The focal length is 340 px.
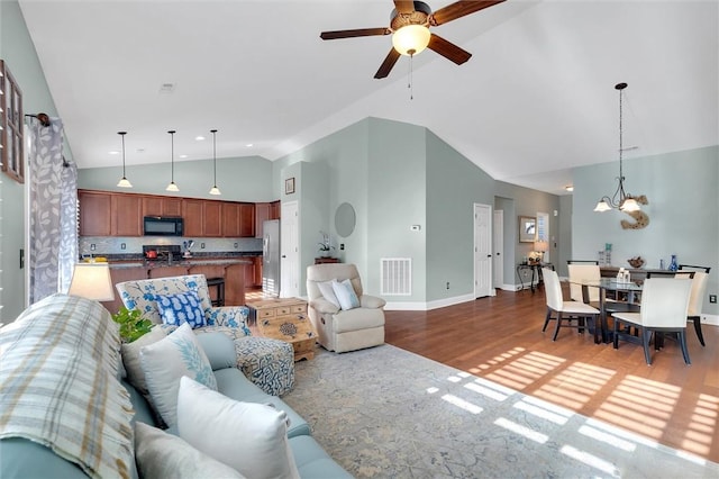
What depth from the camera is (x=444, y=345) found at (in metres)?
4.02

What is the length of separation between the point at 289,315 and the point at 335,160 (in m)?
3.91

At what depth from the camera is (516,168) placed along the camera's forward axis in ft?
23.2

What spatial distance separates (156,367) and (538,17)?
4.55 metres

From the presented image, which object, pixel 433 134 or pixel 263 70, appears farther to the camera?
pixel 433 134

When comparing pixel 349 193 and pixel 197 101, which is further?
pixel 349 193

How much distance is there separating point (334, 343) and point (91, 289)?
225 cm

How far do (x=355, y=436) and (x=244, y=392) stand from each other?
867 mm

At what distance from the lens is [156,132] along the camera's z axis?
5.23m

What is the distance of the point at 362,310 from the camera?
12.5 ft

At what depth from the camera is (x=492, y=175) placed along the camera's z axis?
7.61 meters

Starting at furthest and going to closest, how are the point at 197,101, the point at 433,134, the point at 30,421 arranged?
the point at 433,134, the point at 197,101, the point at 30,421

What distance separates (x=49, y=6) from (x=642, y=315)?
5.65 metres

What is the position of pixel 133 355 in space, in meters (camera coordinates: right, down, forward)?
(-0.97, 0.50, 1.45)

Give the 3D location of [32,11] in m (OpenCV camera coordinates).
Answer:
(-2.13, -1.48, 2.20)

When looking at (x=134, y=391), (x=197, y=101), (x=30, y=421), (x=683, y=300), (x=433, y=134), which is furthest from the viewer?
(x=433, y=134)

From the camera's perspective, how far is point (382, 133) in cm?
601

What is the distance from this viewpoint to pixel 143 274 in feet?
16.5

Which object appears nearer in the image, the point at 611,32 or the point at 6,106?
the point at 6,106

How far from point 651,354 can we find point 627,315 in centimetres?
47

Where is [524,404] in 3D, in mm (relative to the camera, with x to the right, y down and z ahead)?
(1278, 1278, 2625)

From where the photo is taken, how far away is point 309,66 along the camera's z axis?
383 centimetres

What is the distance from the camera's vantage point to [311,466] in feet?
4.10
